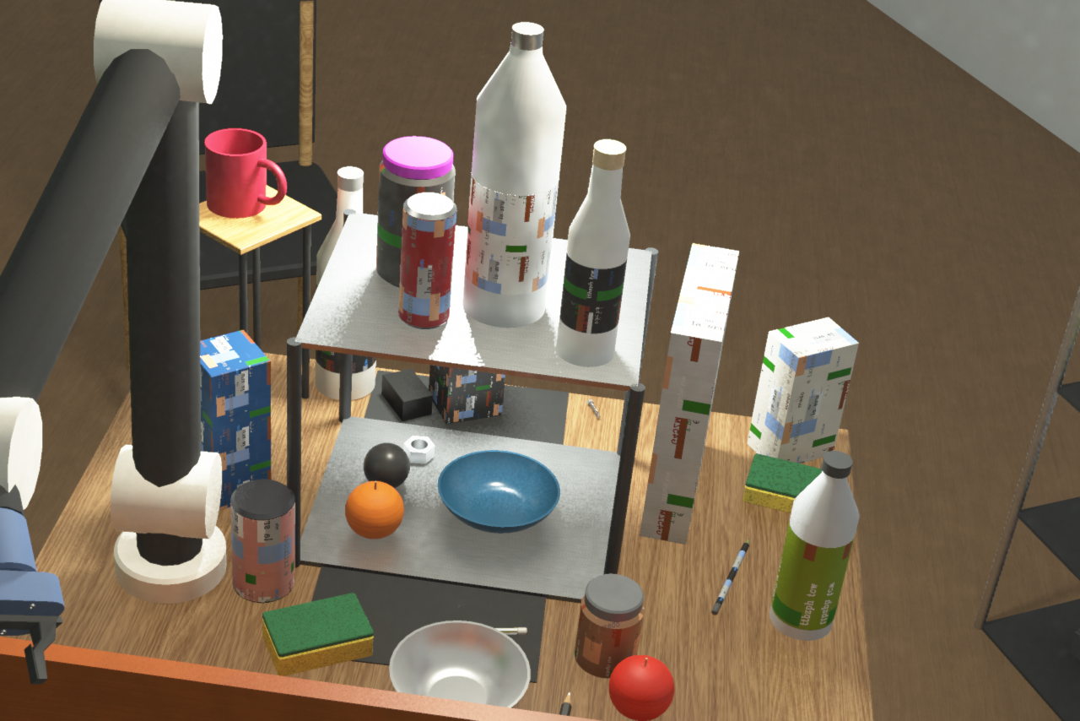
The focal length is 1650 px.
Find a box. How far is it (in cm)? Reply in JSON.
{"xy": [236, 409], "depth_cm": 181.5}
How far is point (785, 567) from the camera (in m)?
1.754
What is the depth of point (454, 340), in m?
1.679
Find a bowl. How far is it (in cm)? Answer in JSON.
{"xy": [461, 664], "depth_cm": 169.5}
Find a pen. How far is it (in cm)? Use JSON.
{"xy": [730, 578], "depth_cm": 184.6}
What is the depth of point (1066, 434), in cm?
370.1
